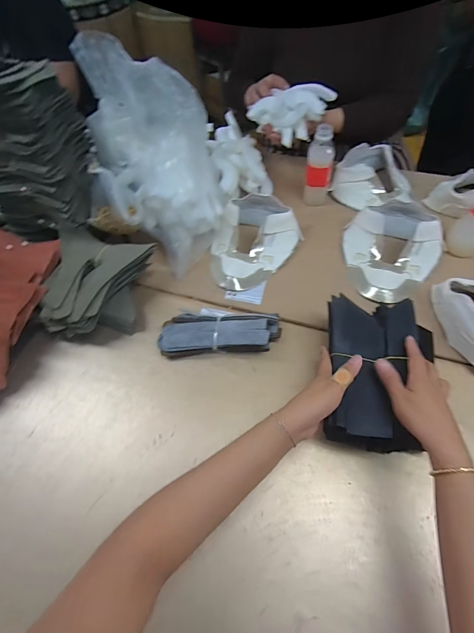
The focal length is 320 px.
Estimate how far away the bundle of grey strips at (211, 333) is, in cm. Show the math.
Endpoints: (158, 337), (280, 329)
Physical span: about 21.5 cm
Apparent span = sqrt((280 - 158)^2 + (337 - 329)^2) = 122 px
Depth = focal length * physical span / apparent span = 320 * 21.5 / 122 = 56.4 cm
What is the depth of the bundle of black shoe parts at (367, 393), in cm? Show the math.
Endpoints: (379, 305), (379, 453)
Physical span: about 21.5 cm
Apparent span = 453 - 305 = 148 px
Depth = focal length * physical span / apparent span = 320 * 21.5 / 148 = 46.5 cm
